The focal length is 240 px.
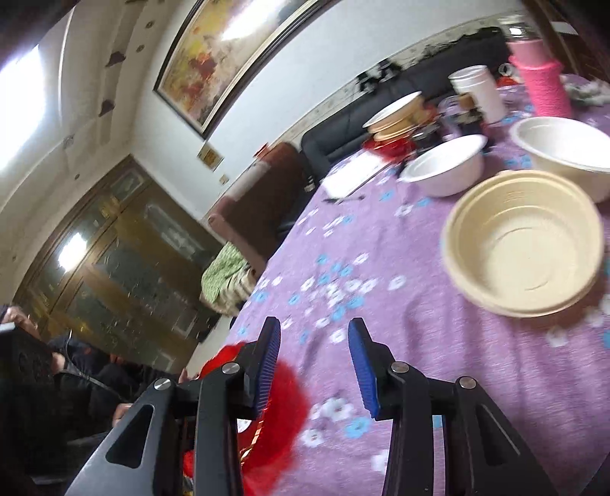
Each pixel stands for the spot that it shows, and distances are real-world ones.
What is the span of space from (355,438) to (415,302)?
136 millimetres

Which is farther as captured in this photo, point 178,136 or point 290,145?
point 178,136

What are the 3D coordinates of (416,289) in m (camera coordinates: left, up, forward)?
(-0.105, -0.027, 0.218)

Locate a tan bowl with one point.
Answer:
(522,243)

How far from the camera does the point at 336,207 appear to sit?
491 millimetres

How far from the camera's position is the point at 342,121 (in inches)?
52.41

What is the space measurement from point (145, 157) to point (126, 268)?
1612mm

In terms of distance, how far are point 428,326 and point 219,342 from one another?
8.426 ft

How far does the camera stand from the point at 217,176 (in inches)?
96.64

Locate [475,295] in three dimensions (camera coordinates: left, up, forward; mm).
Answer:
(-109, -22, 127)

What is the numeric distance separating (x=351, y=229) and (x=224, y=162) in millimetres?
2348

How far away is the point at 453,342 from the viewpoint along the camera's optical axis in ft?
0.506

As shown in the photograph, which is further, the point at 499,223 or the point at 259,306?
the point at 259,306

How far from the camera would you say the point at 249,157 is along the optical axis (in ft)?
6.905

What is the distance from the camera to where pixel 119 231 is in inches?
90.54

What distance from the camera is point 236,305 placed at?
214.8 cm

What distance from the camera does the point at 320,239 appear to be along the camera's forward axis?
1.437ft

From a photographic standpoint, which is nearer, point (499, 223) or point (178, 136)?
point (499, 223)

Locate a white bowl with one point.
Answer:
[444, 168]
